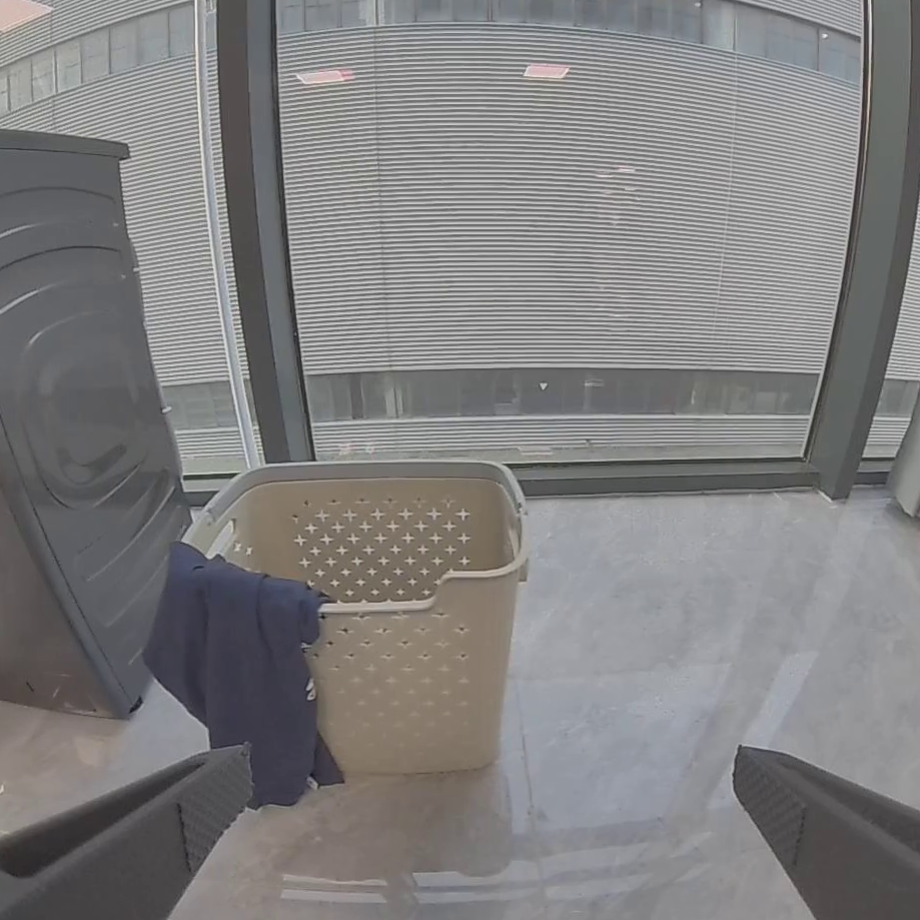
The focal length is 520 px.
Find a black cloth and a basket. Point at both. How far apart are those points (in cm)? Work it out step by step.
Black cloth: pixel (227, 634), depth ≈ 46.6 cm
Basket: pixel (413, 549), depth ≈ 74.9 cm
Offset across the image ≈ 16.0 cm
Depth offset = 74.9 − 46.6 = 28.3 cm
Total distance = √(offset across the image² + depth offset²) = √(16.0² + 28.3²) = 32.5 cm
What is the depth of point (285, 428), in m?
1.143
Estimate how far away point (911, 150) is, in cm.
85.5
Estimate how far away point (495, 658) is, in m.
0.545
